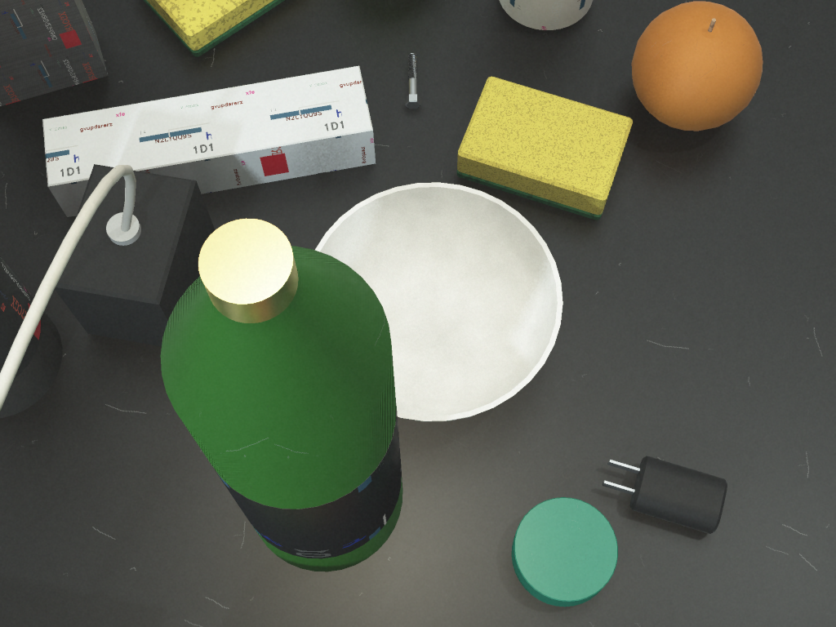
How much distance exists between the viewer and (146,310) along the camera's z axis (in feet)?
2.041

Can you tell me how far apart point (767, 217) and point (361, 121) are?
0.863 feet

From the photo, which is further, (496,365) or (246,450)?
(496,365)

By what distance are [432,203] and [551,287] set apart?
0.090 metres

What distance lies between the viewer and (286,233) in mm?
707

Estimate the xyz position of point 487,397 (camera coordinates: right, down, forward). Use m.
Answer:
(0.040, 0.048, 0.635)

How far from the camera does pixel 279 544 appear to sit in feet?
1.873

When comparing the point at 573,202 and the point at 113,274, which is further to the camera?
the point at 573,202

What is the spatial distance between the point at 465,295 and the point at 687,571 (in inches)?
8.09

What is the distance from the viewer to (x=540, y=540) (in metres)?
0.611

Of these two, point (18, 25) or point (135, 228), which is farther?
point (18, 25)

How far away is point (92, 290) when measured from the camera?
61.2 cm

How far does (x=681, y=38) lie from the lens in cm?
67.6

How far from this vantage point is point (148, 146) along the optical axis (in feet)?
2.242

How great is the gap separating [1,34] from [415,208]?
10.83 inches

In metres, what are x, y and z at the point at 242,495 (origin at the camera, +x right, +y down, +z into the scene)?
(-0.076, 0.078, 0.484)

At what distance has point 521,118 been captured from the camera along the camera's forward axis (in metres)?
0.704
